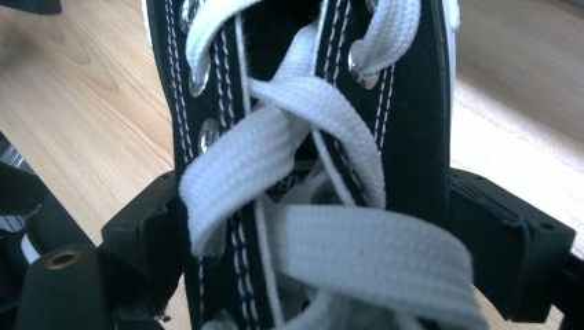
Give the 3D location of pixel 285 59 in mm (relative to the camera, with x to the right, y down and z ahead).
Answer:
(-1, -25, 70)

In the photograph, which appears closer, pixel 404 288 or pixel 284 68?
pixel 404 288

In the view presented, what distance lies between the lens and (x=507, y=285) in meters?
0.068

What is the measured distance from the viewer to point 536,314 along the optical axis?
68mm

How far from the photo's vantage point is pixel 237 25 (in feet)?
0.184

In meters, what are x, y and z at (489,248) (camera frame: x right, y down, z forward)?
(0.048, 0.020, 0.072)

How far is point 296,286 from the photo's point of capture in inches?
2.14

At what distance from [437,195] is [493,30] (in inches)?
5.34

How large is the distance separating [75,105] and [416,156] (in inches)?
10.65

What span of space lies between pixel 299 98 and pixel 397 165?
0.115 feet

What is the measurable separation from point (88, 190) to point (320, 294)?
9.46 inches

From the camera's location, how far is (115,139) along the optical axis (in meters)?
0.227

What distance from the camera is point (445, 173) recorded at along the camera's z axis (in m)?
0.078

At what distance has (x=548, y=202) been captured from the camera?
5.77 inches

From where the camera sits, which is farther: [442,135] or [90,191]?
[90,191]

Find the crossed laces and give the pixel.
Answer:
(289, 138)

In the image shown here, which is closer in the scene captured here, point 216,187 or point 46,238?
point 216,187

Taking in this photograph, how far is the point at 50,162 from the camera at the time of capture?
0.244 meters
